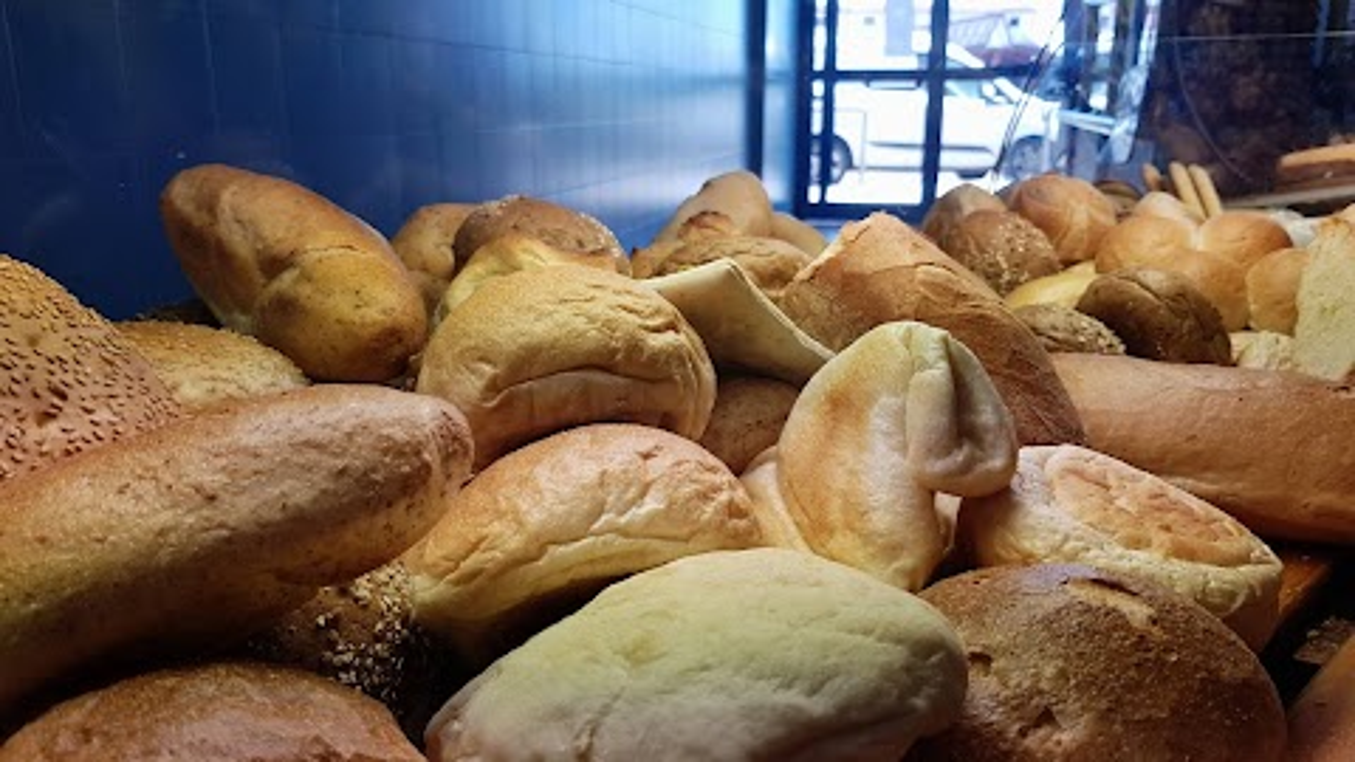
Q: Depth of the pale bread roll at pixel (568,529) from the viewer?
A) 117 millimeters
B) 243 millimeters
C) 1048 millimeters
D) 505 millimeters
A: D
